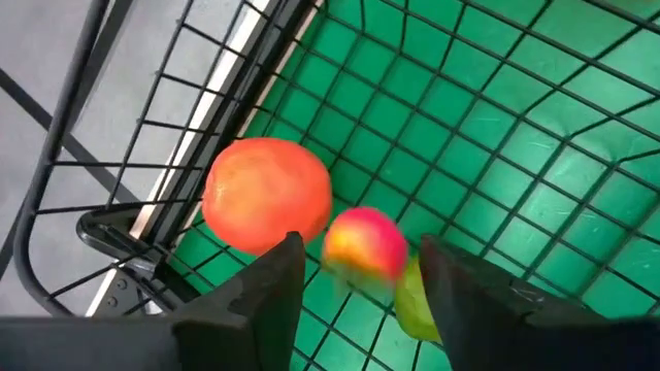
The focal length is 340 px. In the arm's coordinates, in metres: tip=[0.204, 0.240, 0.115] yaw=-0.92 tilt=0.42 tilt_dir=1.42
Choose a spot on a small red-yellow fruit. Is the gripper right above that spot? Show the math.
Small red-yellow fruit: pixel (363, 245)
Where the gripper would land: (366, 244)
Offset right in the image ≈ -0.001 m
Offset up in the image ≈ -0.001 m
Image right, in the arm's axes = (cos(yaw), sin(yaw)) = (cos(-0.92), sin(-0.92)) = (0.606, -0.796)
Image up, in the arm's axes = (-sin(yaw), cos(yaw)) = (0.796, 0.606)
Move = offset right * image right + offset up * image up = -0.001 * (0.606, -0.796) + (-0.001) * (0.796, 0.606) = (-0.001, 0.000) m
Target = tip + move = (0.204, 0.240) + (-0.001, 0.000) = (0.203, 0.240) m
Distance to move = sqrt((-0.001)^2 + 0.000^2) = 0.001 m
Lined up (within 0.02 m)? 0.001 < 0.02, so yes
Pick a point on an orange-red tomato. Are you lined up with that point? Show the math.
Orange-red tomato: pixel (269, 194)
Where the gripper would land: (366, 244)
Offset right in the image ≈ -0.059 m
Offset up in the image ≈ 0.013 m
Image right, in the arm's axes = (cos(yaw), sin(yaw)) = (cos(-0.92), sin(-0.92)) = (0.606, -0.796)
Image up, in the arm's axes = (-sin(yaw), cos(yaw)) = (0.796, 0.606)
Move = offset right * image right + offset up * image up = -0.059 * (0.606, -0.796) + 0.013 * (0.796, 0.606) = (-0.025, 0.055) m
Target = tip + move = (0.204, 0.240) + (-0.025, 0.055) = (0.179, 0.295) m
Distance to move = sqrt((-0.025)^2 + 0.055^2) = 0.060 m
Lined up (within 0.02 m)? 0.060 >= 0.02, so no
